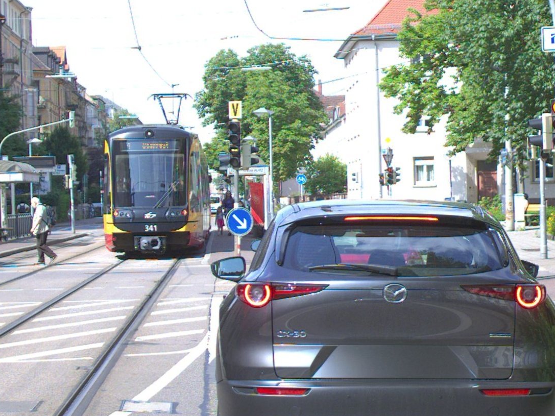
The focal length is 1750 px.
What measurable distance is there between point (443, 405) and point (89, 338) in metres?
11.4

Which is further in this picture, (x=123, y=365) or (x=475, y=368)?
(x=123, y=365)

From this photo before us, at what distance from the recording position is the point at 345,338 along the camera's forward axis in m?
8.44

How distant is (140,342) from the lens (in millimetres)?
18395

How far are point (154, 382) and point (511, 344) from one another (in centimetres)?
662

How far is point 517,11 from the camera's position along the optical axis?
168ft

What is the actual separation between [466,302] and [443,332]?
0.19 m

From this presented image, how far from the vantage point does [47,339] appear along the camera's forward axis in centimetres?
1920

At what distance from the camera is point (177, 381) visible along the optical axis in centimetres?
1479

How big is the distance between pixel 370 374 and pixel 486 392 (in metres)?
0.57

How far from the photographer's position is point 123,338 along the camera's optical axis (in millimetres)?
19261

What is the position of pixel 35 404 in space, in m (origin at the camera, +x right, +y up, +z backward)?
(-1.80, -1.45, -13.10)

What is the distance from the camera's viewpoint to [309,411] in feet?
27.6

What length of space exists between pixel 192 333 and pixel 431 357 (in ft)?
37.8

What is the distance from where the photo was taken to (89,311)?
78.4 feet

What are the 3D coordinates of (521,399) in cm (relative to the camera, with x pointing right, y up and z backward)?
(118, -92, -845)

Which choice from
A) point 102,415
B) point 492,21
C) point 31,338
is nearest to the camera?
point 102,415

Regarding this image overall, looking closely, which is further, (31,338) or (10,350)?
(31,338)

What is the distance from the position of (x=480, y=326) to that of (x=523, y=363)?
11.8 inches

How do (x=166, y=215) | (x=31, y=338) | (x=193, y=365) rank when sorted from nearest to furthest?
1. (x=193, y=365)
2. (x=31, y=338)
3. (x=166, y=215)

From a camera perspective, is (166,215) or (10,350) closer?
(10,350)

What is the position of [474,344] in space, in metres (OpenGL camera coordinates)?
(0.96, -0.66, -8.46)

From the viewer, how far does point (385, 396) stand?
840 cm
